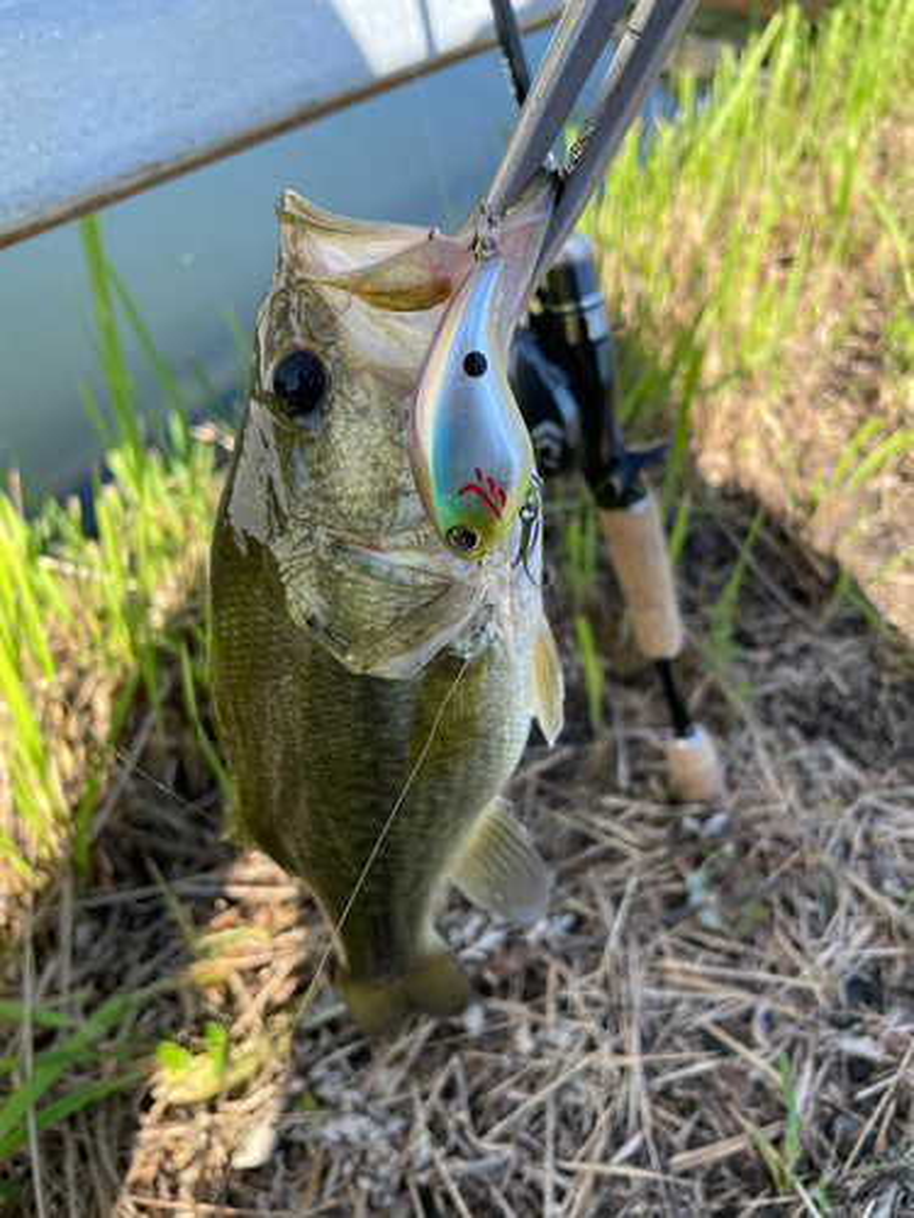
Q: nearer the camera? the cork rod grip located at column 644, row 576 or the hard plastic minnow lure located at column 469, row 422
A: The hard plastic minnow lure.
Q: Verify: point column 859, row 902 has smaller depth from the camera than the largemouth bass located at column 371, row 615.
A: No.
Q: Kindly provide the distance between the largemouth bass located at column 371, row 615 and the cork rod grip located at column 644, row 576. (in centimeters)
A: Approximately 15.4 centimeters.
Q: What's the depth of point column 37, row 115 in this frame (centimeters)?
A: Approximately 26.9 centimeters.
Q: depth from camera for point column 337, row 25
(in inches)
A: Approximately 12.4 inches.
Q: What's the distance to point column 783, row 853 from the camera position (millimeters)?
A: Approximately 415 millimeters.
